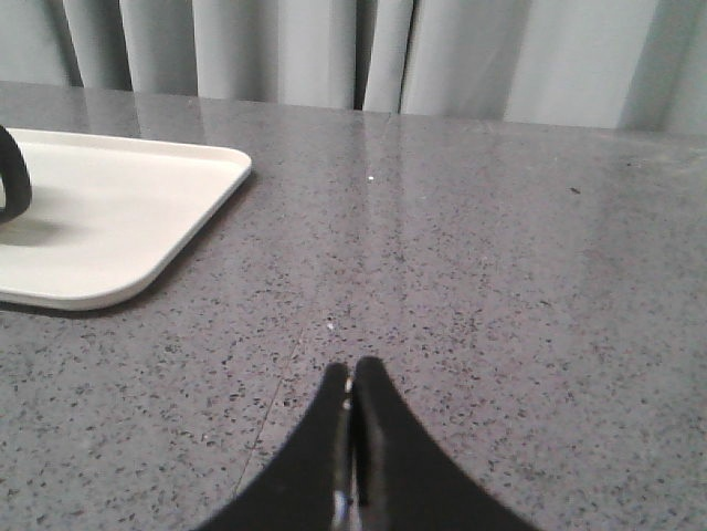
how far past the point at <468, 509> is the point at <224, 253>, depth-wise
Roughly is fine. By about 11 in.
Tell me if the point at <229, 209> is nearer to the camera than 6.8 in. No.
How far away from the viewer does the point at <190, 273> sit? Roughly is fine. Depth: 12 in.
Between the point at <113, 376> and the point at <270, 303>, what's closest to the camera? It looks like the point at <113, 376> is nearer.
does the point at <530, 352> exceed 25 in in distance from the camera No.
